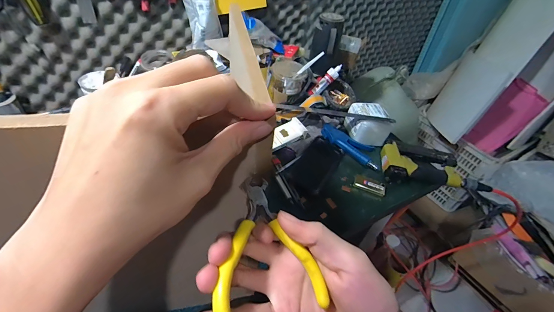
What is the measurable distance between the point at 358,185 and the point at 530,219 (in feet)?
2.92

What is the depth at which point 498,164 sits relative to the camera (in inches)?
46.24

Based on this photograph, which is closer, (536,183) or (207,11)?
(207,11)

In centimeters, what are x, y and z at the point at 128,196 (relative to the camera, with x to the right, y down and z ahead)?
(-6.8, 1.9, 12.3)

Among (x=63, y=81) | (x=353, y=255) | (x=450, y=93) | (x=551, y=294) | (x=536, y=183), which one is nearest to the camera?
(x=353, y=255)

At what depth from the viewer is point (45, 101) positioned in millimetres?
650

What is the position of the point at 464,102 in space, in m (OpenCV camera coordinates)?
(0.881, -0.250, 1.258)

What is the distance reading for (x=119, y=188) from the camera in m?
0.12

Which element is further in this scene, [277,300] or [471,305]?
[471,305]

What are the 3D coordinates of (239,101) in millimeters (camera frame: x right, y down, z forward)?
(-21, -31, 153)

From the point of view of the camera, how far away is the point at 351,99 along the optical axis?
79.8cm

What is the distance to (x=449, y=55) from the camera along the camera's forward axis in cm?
133.4

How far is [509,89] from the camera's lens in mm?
1409

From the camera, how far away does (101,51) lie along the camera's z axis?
647 mm

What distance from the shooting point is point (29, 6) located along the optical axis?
0.52 m

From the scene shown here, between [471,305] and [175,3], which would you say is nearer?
[175,3]

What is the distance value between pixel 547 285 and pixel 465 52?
103.4 centimetres

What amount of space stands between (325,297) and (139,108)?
0.16 metres

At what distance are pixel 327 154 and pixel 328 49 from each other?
282 millimetres

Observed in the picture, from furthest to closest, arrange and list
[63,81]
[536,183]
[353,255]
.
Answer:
[536,183], [63,81], [353,255]

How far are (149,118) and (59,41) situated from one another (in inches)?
27.10

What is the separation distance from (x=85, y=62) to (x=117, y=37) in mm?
97

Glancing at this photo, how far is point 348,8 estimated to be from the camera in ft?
3.07
